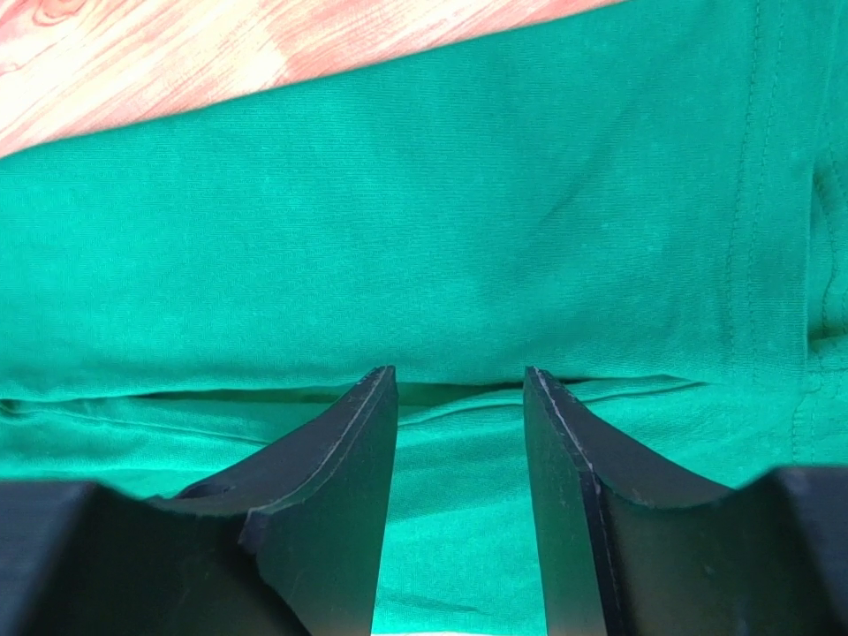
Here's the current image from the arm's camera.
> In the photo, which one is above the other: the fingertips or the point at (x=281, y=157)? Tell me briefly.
The point at (x=281, y=157) appears above the fingertips in the photo.
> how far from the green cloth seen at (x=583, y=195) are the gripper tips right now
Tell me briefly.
The gap is 8.1 cm.
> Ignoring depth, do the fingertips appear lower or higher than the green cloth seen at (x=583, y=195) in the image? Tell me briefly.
In the image, the fingertips appear lower than the green cloth seen at (x=583, y=195).
